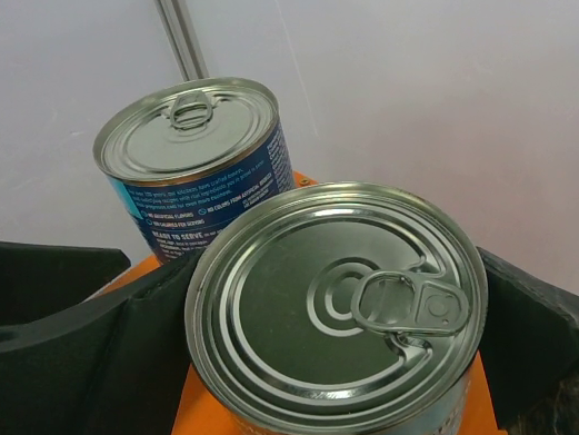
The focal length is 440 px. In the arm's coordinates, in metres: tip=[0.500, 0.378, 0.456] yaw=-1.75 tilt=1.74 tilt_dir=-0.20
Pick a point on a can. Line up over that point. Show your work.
Can: at (336, 307)
Where the gripper would land: (336, 255)
Error right in the image: about 0.001 m
Error up in the image: about -0.029 m
Image right, in the arm's axes = (cos(yaw), sin(yaw)) = (cos(-1.75), sin(-1.75)) = (-0.178, -0.984)
Image up, in the arm's axes = (-sin(yaw), cos(yaw)) = (0.984, -0.178)
Move = error right * image right + error up * image up = 0.001 * (-0.178, -0.984) + (-0.029) * (0.984, -0.178) = (-0.029, 0.004) m
New position = tip + move = (0.500, 0.378) + (-0.029, 0.004) = (0.471, 0.382) m
Distance to move = sqrt((-0.029)^2 + 0.004^2) = 0.029 m
Lined up before moving (within 0.02 m)? 0.029 >= 0.02, so no
